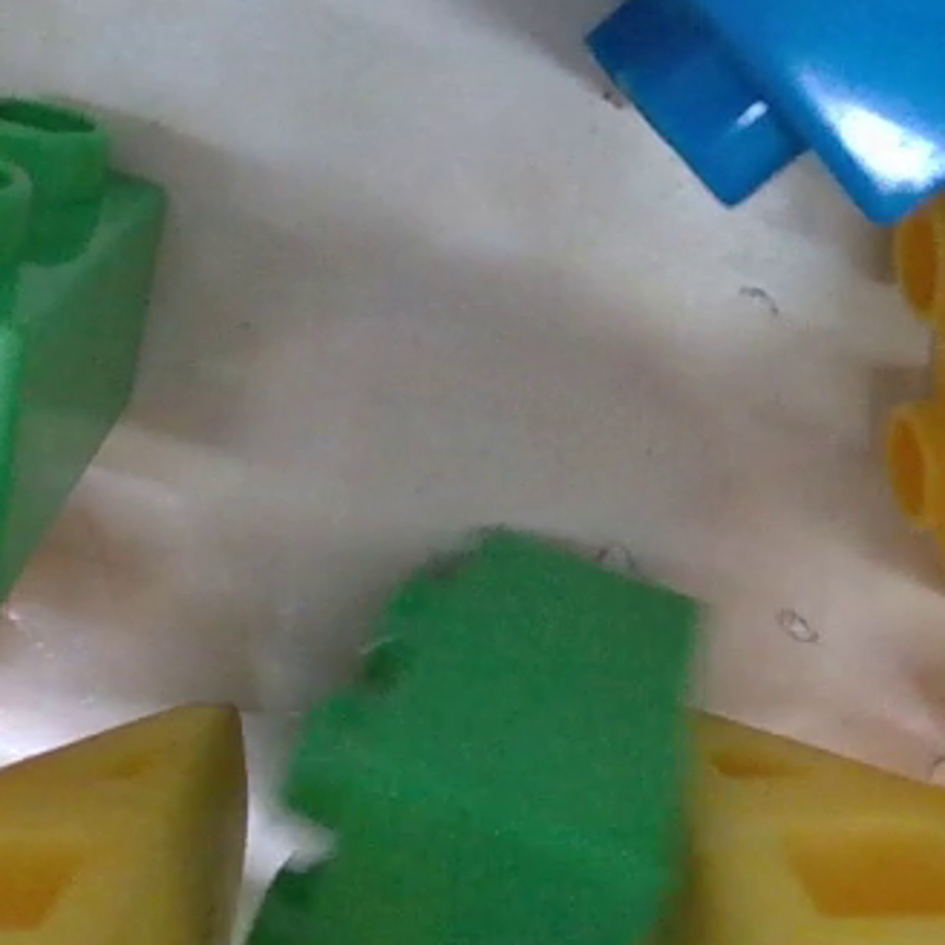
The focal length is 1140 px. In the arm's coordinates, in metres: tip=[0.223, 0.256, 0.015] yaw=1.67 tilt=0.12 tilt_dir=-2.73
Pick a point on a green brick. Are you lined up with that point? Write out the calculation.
Green brick: pixel (494, 779)
Where the gripper would land: (434, 760)
Gap right in the image ~ 0.004 m
Gap up in the image ~ 0.018 m
Image right, in the arm's axes = (cos(yaw), sin(yaw)) = (cos(1.67), sin(1.67)) = (-0.099, 0.995)
Image up, in the arm's axes = (-sin(yaw), cos(yaw)) = (-0.995, -0.099)
Move = gap right * image right + gap up * image up = 0.004 * (-0.099, 0.995) + 0.018 * (-0.995, -0.099) = (-0.018, 0.002) m
Goal = tip + move = (0.223, 0.256) + (-0.018, 0.002) = (0.205, 0.258) m
Length of the move = sqrt((-0.018)**2 + 0.002**2) = 0.018 m
Lined up (within 0.02 m)? 0.018 < 0.02, so yes
